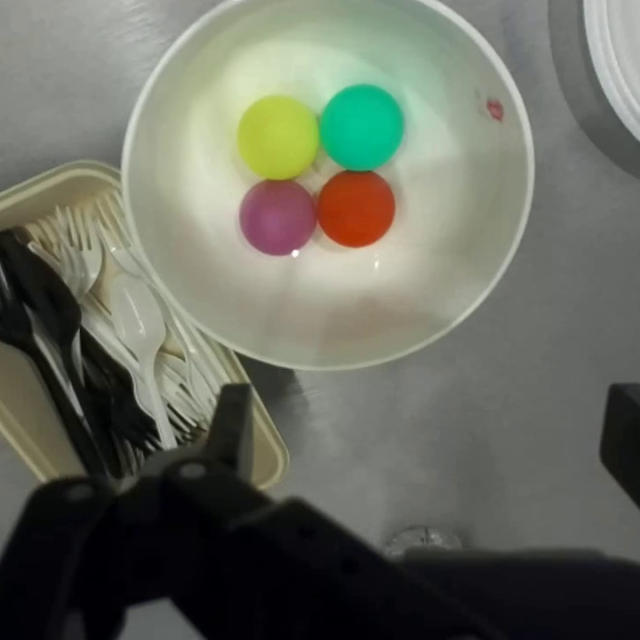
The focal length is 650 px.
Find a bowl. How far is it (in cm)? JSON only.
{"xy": [329, 308], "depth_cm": 34.4}
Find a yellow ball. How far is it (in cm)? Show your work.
Pixel: (278, 132)
Edge pixels: (278, 95), (278, 180)
Apparent size = 180 - 95 = 85 px
Physical size ~ 3.9 cm
Depth = focal length * physical size / apparent size = 650 * 3.9 / 85 = 29.8 cm
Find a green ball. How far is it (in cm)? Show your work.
Pixel: (361, 123)
Edge pixels: (332, 158), (392, 97)
Apparent size = sqrt((392 - 332)**2 + (158 - 97)**2) = 86 px
Physical size ~ 3.9 cm
Depth = focal length * physical size / apparent size = 650 * 3.9 / 86 = 29.5 cm
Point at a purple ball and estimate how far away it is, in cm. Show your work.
Pixel: (278, 207)
Edge pixels: (240, 218), (316, 218)
Apparent size = 316 - 240 = 76 px
Physical size ~ 3.9 cm
Depth = focal length * physical size / apparent size = 650 * 3.9 / 76 = 33.4 cm
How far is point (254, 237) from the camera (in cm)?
33.5
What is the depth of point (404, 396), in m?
0.422
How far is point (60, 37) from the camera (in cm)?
32.5
